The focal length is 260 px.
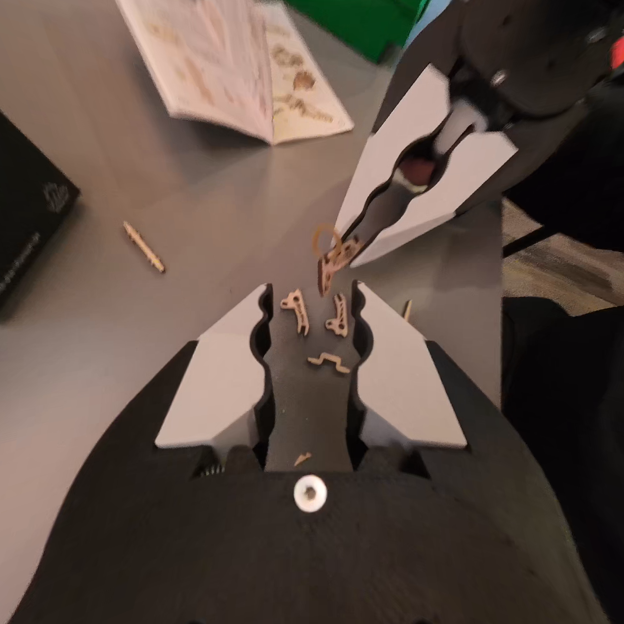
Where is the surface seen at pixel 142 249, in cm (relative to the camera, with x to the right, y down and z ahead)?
(-11.5, -4.2, 17.7)

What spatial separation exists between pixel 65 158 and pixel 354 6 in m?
0.303

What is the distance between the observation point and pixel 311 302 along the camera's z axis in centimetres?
20.1

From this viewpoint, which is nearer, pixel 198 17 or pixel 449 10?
pixel 449 10

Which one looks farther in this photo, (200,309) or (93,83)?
(93,83)

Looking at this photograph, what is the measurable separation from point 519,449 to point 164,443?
0.082 meters

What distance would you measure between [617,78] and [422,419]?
1.099 feet

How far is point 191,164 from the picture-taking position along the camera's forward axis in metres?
0.204

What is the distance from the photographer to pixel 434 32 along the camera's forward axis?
133mm

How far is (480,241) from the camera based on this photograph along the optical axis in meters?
0.270

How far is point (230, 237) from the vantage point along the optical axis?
7.77 inches

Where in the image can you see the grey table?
(101, 337)

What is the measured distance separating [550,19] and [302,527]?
8.71 inches

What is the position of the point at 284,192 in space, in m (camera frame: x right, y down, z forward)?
(-0.023, -0.100, 0.220)

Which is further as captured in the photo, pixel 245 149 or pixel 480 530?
pixel 245 149

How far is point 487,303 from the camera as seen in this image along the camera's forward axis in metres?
0.250

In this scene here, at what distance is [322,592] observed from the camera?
1.51 inches

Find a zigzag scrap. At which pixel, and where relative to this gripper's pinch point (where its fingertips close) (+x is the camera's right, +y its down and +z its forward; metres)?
[330,357], offset (0.013, 0.048, 0.037)

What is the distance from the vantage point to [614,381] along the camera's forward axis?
203mm
